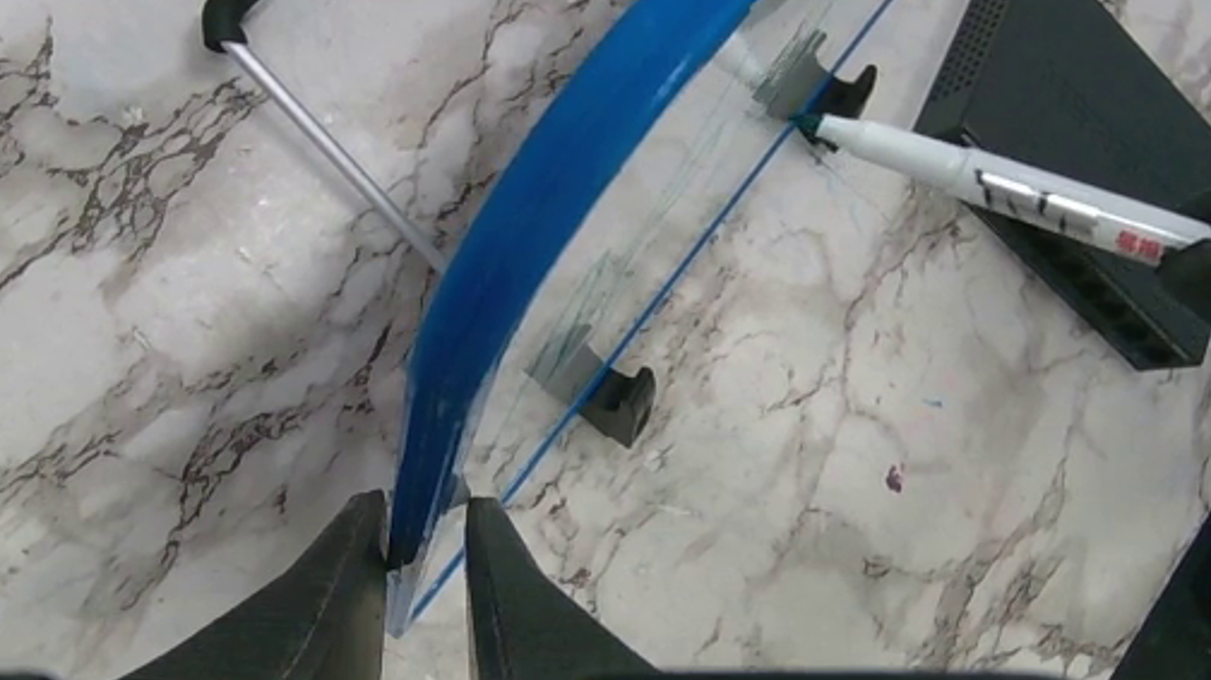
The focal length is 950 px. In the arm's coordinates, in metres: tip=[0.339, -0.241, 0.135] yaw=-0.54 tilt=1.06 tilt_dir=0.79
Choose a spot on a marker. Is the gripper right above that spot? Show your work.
Marker: at (1082, 212)
Going straight down, the gripper lands at: (277, 523)
Error right in the picture ≈ 0.127 m
Error up in the picture ≈ 0.059 m
Picture right, in the arm's axes = (cos(yaw), sin(yaw)) = (cos(-0.54), sin(-0.54)) = (0.858, -0.514)
Picture up, in the arm's axes = (-sin(yaw), cos(yaw)) = (0.514, 0.858)
Move = error right × picture right + error up × picture up = 0.127 × (0.858, -0.514) + 0.059 × (0.514, 0.858) = (0.139, -0.015) m
Target = tip + move = (0.339, -0.241) + (0.139, -0.015) = (0.478, -0.256) m
Length of the move = √(0.139² + (-0.015)²) = 0.140 m
Lined up (within 0.02 m)? 0.140 ≥ 0.02, so no
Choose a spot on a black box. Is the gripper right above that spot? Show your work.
Black box: at (1046, 85)
Going straight down, the gripper lands at: (277, 523)
Error right in the picture ≈ 0.283 m
Error up in the picture ≈ 0.165 m
Picture right, in the arm's axes = (cos(yaw), sin(yaw)) = (cos(-0.54), sin(-0.54)) = (0.858, -0.514)
Picture up, in the arm's axes = (-sin(yaw), cos(yaw)) = (0.514, 0.858)
Move = error right × picture right + error up × picture up = 0.283 × (0.858, -0.514) + 0.165 × (0.514, 0.858) = (0.328, -0.004) m
Target = tip + move = (0.339, -0.241) + (0.328, -0.004) = (0.667, -0.245) m
Length of the move = √(0.328² + (-0.004)²) = 0.328 m
Lined up (within 0.02 m)? 0.328 ≥ 0.02, so no
